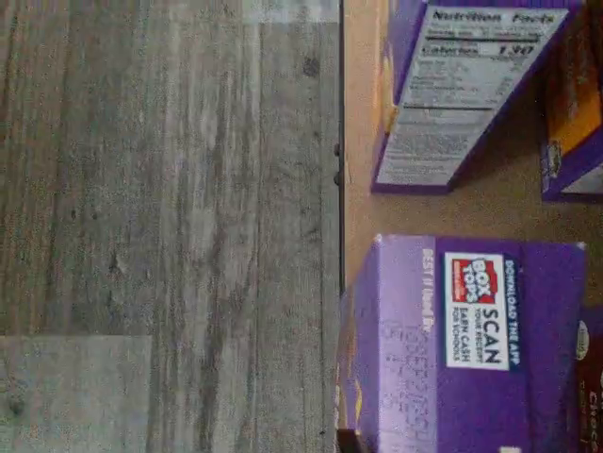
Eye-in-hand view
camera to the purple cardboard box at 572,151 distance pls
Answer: Depth: 30.9 cm.
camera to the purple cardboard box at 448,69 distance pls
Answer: 20.3 cm, roughly.
